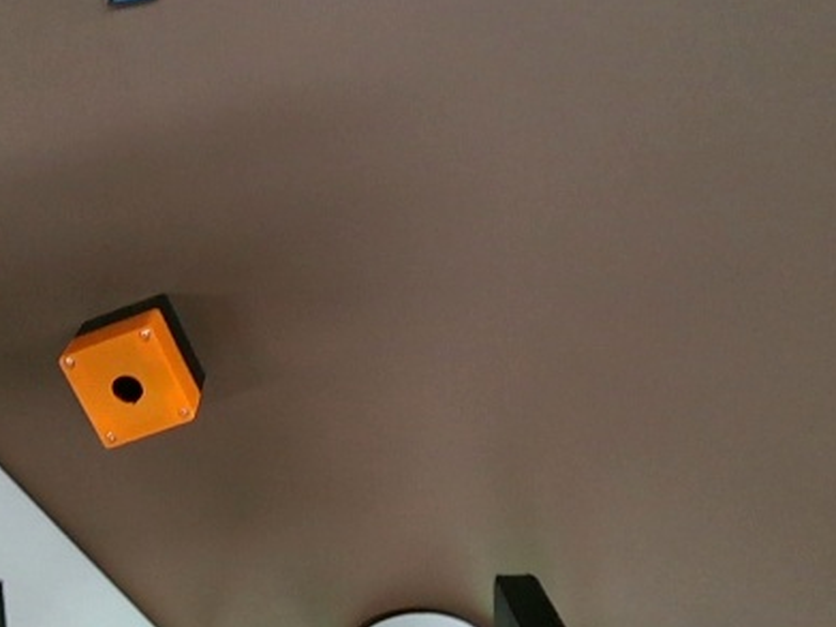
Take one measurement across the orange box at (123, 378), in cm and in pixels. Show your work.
Real size ~ 8.6 cm
Edge pixels: (79, 400), (189, 348)
Apparent size = sqrt((189 - 79)**2 + (400 - 348)**2) = 122 px
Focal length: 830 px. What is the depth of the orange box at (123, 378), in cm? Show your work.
Depth = focal length * real size / apparent size = 830 * 8.6 / 122 = 58.5 cm
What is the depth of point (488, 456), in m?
0.669
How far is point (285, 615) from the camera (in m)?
0.733
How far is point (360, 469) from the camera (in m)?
0.676
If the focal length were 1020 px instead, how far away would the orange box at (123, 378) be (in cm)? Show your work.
Depth = focal length * real size / apparent size = 1020 * 8.6 / 122 = 71.9 cm
